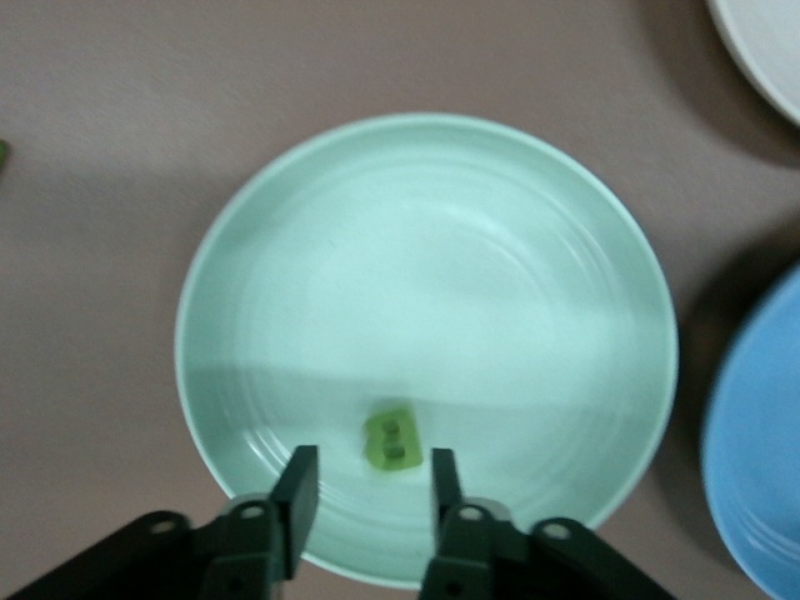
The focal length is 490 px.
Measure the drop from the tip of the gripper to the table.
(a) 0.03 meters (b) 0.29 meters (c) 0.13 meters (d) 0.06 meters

(d)

